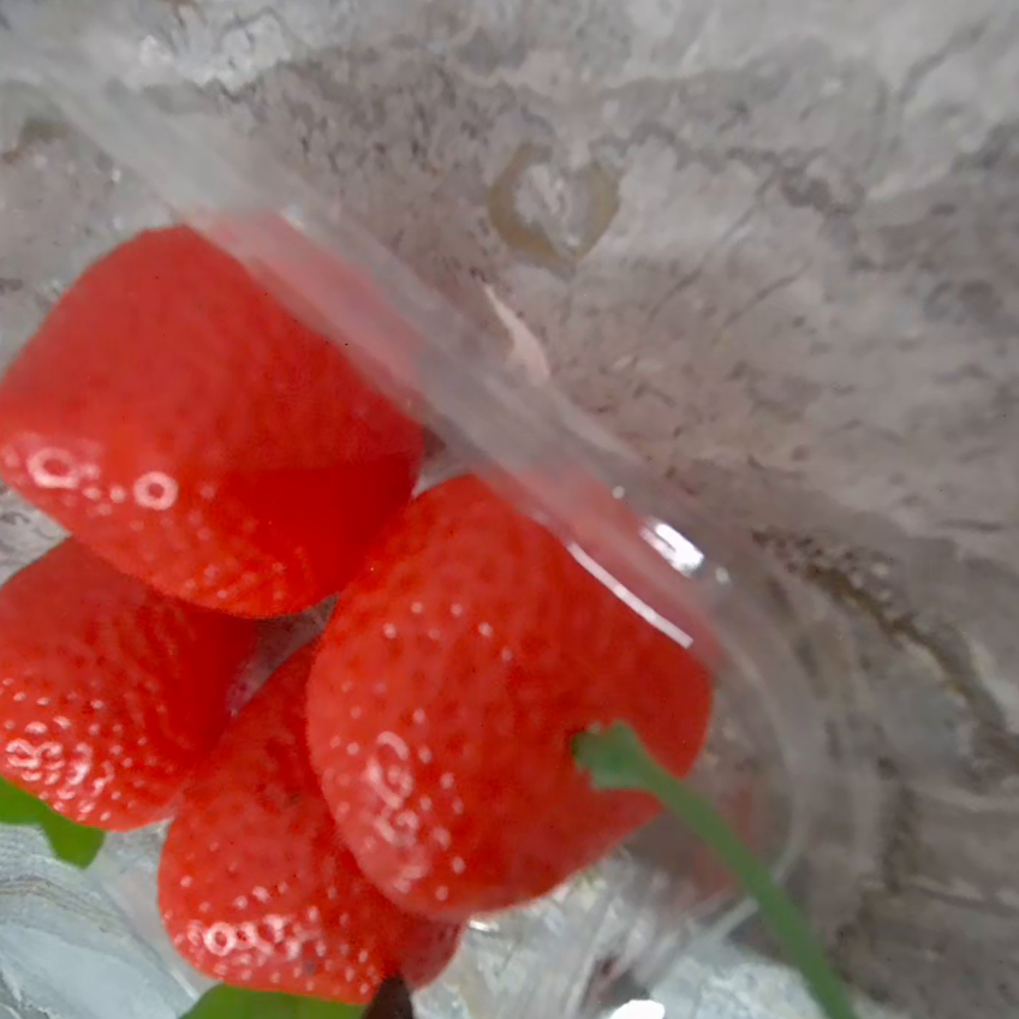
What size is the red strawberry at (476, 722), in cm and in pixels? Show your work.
Actual span ≈ 3.5 cm
Endpoints: (358, 859), (599, 581)
Apparent span = √((599 - 358)² + (859 - 581)²) = 368 px
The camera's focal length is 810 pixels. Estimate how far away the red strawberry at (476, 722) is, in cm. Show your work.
Distance = focal length · actual span / apparent span = 810 · 3.5 / 368 = 7.7 cm
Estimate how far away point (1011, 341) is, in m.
0.068
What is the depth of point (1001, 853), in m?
0.082
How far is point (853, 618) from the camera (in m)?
0.082
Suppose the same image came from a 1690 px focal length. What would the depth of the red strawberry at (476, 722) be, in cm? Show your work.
Distance = focal length · actual span / apparent span = 1690 · 3.5 / 368 = 16.1 cm
